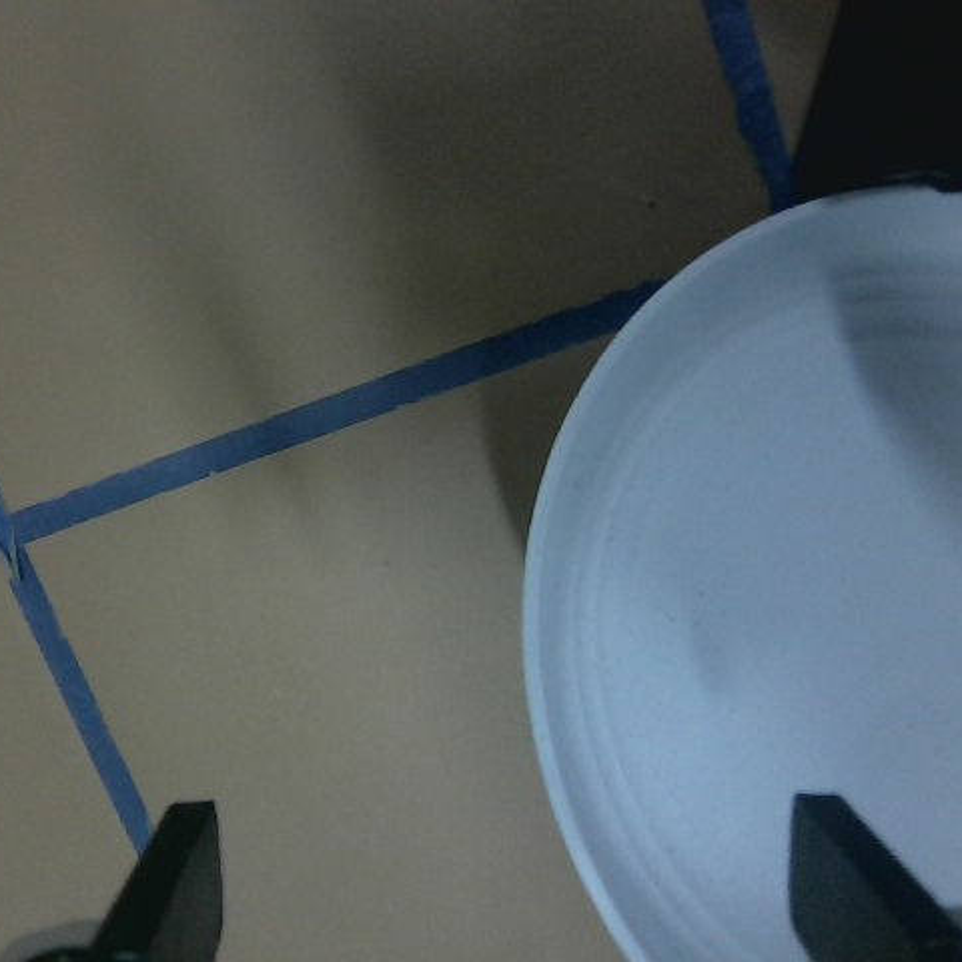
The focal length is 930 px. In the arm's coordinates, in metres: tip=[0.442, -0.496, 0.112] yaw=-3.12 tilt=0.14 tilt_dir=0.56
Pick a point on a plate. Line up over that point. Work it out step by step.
Plate: pixel (792, 590)
Where the gripper would land: (515, 619)
Offset right in the image ≈ 0.068 m
Offset up in the image ≈ 0.018 m
Image right, in the arm's axes = (cos(yaw), sin(yaw)) = (cos(-3.12), sin(-3.12)) = (-1.000, -0.022)
Image up, in the arm's axes = (-sin(yaw), cos(yaw)) = (0.022, -1.000)
Move = offset right × image right + offset up × image up = 0.068 × (-1.000, -0.022) + 0.018 × (0.022, -1.000) = (-0.068, -0.019) m
New position = tip + move = (0.442, -0.496) + (-0.068, -0.019) = (0.374, -0.515) m
Distance to move = √((-0.068)² + (-0.019)²) = 0.071 m
Lined up already (within 0.02 m)? 0.071 ≥ 0.02, so no
